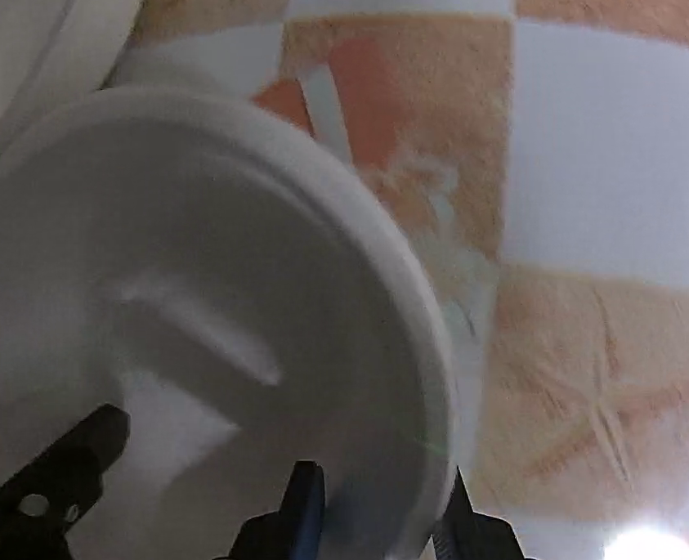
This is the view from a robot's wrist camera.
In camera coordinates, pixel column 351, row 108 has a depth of 137 mm.
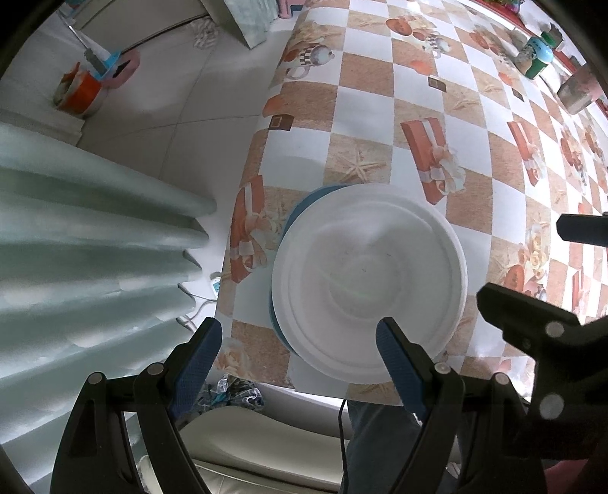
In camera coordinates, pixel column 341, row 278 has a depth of 181 mm.
